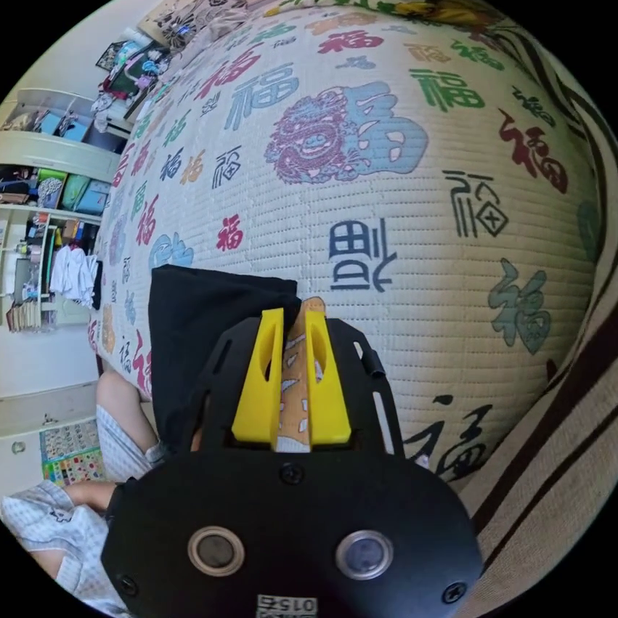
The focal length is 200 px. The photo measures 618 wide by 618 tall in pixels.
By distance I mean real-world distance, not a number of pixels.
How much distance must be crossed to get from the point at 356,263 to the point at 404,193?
0.250 feet

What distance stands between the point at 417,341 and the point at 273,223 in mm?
168

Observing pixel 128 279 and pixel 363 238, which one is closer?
pixel 363 238

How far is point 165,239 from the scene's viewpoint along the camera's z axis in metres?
0.26

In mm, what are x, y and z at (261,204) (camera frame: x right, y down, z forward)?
(-48, -110, 193)

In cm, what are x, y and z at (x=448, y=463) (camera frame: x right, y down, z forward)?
(13.3, 14.0, 12.7)

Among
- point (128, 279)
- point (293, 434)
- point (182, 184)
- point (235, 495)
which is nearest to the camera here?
point (235, 495)

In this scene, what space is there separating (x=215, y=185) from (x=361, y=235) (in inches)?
7.94

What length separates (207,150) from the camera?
228 millimetres

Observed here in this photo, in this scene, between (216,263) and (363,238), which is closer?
(363,238)

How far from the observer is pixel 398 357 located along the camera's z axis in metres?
0.15

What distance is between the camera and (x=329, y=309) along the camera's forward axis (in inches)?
6.70

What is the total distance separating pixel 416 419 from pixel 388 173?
211 millimetres

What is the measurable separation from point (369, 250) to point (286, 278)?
0.254 ft

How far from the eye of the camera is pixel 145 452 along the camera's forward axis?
32.5 centimetres

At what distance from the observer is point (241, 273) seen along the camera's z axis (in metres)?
0.20

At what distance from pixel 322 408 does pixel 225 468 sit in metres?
0.04

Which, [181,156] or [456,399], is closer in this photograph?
[456,399]

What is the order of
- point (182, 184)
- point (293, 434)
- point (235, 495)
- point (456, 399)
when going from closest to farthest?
point (235, 495), point (456, 399), point (293, 434), point (182, 184)

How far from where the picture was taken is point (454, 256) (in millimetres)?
135

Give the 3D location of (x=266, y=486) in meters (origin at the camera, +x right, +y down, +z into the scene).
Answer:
(-0.010, 0.045, 0.039)

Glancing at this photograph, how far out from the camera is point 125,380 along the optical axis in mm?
402

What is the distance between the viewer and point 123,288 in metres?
0.35
